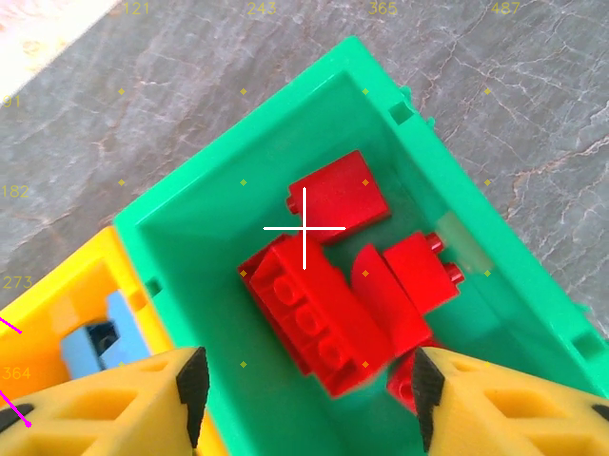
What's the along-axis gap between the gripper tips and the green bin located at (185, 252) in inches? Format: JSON {"value_in": 3.0}
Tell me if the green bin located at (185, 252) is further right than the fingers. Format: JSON {"value": false}
